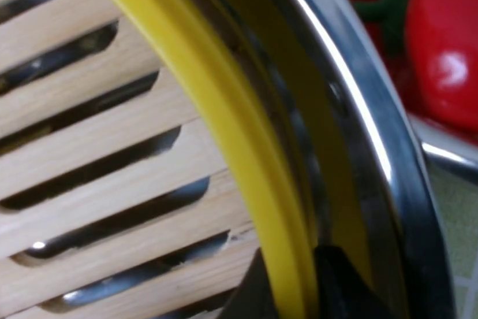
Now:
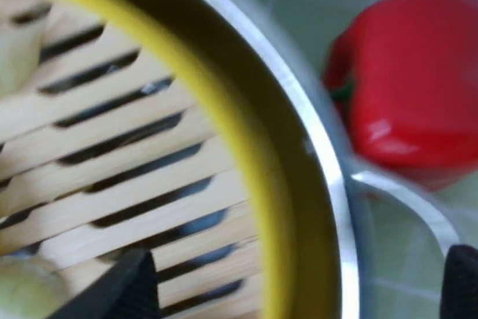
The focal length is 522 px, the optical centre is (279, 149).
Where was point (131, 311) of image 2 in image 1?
on the gripper
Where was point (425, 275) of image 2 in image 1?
out of view
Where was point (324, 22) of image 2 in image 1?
out of view
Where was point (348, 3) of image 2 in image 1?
out of view
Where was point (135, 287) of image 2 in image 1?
on the gripper
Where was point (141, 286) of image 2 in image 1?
on the gripper
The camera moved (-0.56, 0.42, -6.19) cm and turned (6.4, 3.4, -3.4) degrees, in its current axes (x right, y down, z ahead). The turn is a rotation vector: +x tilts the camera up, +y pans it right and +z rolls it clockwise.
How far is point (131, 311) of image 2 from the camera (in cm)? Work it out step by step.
Match in image 1: it moves with the camera, so can't triangulate
Depth ≈ 10.2 cm
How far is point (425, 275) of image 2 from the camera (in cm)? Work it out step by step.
Match in image 1: out of view, so can't triangulate
Depth ≈ 22.2 cm
